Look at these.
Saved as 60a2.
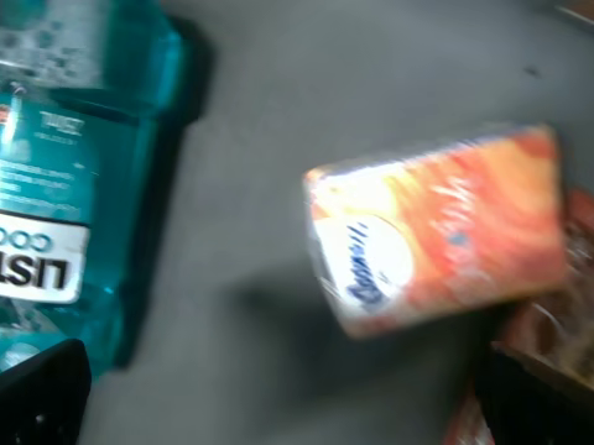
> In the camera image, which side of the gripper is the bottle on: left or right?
Left
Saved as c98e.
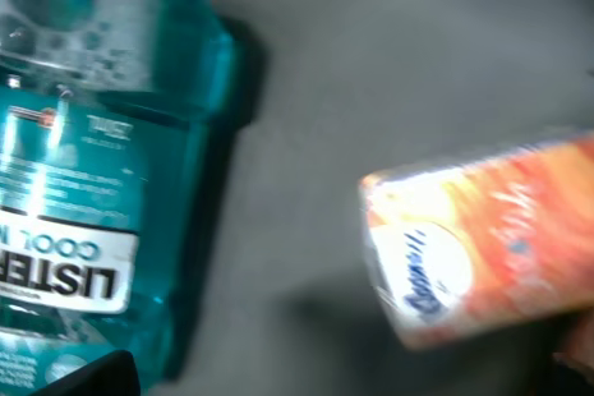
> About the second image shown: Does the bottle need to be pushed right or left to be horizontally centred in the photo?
Right
